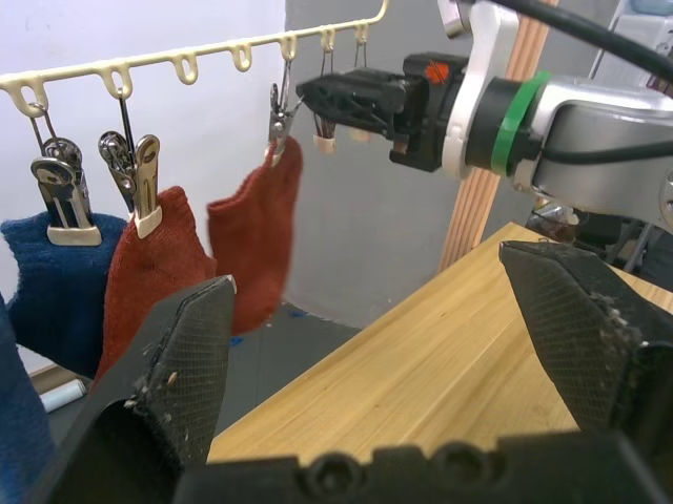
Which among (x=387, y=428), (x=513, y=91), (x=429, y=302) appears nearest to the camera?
(x=513, y=91)

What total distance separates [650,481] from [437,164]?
0.214 metres

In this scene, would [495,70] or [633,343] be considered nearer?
[633,343]

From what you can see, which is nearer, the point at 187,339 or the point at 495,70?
the point at 187,339

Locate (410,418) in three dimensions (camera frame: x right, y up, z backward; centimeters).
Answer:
(5.9, -13.5, -32.6)

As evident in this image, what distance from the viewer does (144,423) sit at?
0.206 feet

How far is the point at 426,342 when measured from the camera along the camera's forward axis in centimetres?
39.4

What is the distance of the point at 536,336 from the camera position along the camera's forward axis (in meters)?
0.093

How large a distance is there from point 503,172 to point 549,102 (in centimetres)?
4.1

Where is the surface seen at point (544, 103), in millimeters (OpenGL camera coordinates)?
(107, 75, -212)

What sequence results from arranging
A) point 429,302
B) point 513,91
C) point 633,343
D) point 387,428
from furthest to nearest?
point 429,302 → point 387,428 → point 513,91 → point 633,343

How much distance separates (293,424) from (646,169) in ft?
0.897

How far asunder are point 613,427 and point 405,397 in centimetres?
29.0

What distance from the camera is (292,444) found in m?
0.297

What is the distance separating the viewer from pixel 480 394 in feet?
1.147

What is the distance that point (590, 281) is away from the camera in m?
0.075

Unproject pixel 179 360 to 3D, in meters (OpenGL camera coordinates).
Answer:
(-0.028, -0.020, -0.072)

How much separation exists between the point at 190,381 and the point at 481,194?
48.5cm

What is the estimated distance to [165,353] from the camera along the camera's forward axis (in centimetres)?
6.9

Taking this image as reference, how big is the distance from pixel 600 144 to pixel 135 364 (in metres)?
0.221

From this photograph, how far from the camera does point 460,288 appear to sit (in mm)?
465

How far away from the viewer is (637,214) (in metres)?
0.207

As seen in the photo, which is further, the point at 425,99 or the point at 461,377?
the point at 461,377
